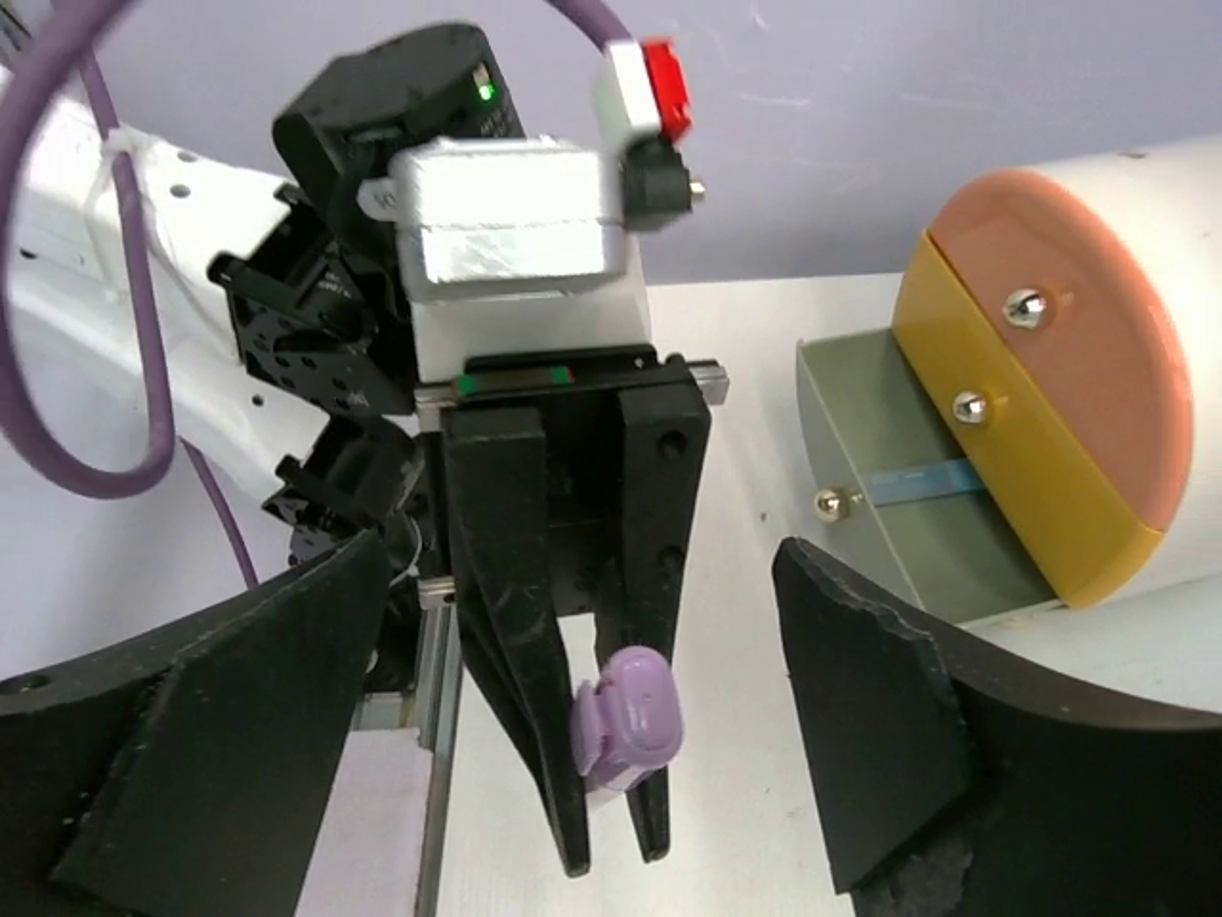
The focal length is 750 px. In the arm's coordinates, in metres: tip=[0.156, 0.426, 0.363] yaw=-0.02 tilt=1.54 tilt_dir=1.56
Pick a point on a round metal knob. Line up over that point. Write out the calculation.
Round metal knob: at (1024, 310)
Going straight down, the gripper lands at: (637, 865)
Offset right in the picture ≈ 0.194 m
Offset up in the picture ≈ 0.200 m
Picture right, in the arm's axes = (cos(yaw), sin(yaw)) = (cos(-0.02), sin(-0.02)) = (1.000, -0.020)
Picture up, in the arm's axes = (-sin(yaw), cos(yaw)) = (0.020, 1.000)
Move = offset right × picture right + offset up × picture up = 0.194 × (1.000, -0.020) + 0.200 × (0.020, 1.000) = (0.198, 0.196) m
Target = tip + move = (0.156, 0.426) + (0.198, 0.196) = (0.354, 0.622) m
Distance to move = √(0.198² + 0.196²) = 0.279 m
Lined up to begin with (within 0.02 m)? 0.279 ≥ 0.02, so no
